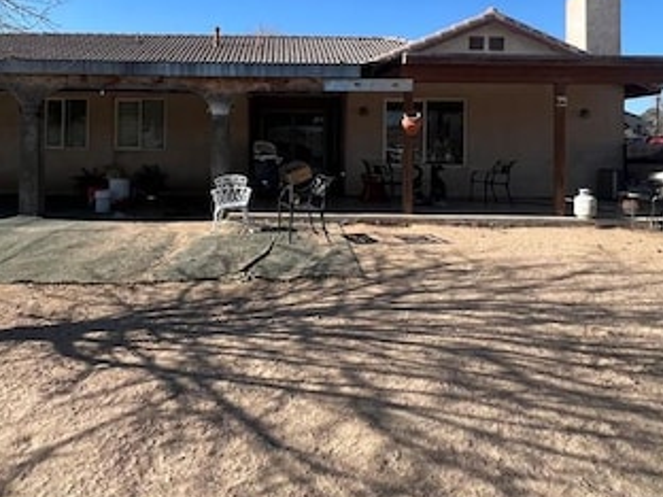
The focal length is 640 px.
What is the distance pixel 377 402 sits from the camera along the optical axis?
12.1 ft

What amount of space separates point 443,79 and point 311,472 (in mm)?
7996

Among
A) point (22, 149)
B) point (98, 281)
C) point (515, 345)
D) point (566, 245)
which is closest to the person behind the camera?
point (515, 345)

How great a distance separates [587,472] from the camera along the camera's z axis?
9.99ft

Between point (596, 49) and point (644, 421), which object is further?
point (596, 49)

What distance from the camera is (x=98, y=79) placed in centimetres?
982

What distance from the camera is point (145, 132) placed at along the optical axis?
41.8 feet

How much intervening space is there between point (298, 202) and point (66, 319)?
5861mm

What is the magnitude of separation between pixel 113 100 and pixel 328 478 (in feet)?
36.9

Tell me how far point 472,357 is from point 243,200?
16.7 feet

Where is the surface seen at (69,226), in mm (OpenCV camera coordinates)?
(-3955, -363, 9455)

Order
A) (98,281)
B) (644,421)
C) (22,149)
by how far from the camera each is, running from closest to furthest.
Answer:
(644,421)
(98,281)
(22,149)

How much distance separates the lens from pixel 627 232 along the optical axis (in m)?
9.56

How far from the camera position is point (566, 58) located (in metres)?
9.74

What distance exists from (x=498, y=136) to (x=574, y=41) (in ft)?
9.06

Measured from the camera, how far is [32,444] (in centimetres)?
316

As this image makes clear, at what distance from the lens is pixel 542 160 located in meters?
12.8

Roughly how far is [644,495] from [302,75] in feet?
25.7

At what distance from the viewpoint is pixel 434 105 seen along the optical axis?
41.1 feet

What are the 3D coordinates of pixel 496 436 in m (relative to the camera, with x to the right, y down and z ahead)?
(0.79, 0.88, 3.35)

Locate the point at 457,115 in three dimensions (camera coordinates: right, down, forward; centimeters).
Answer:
(248, -268, 1261)

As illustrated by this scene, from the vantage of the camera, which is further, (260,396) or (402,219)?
(402,219)

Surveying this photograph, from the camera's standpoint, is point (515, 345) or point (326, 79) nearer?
point (515, 345)
